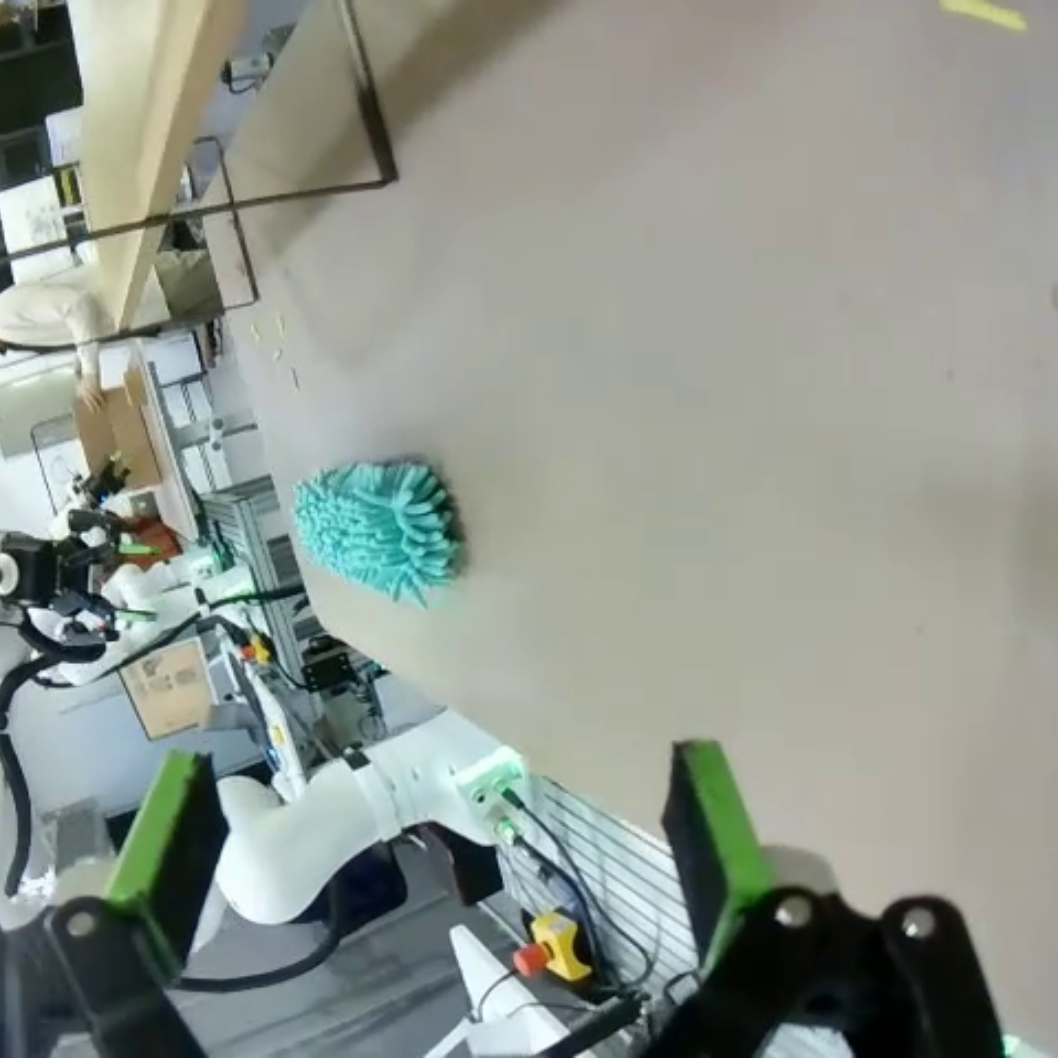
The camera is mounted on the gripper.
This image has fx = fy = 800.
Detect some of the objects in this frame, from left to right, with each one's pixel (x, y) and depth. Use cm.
cardboard box: [170, 693], 309.7 cm
teal microfiber duster: [380, 527], 57.0 cm

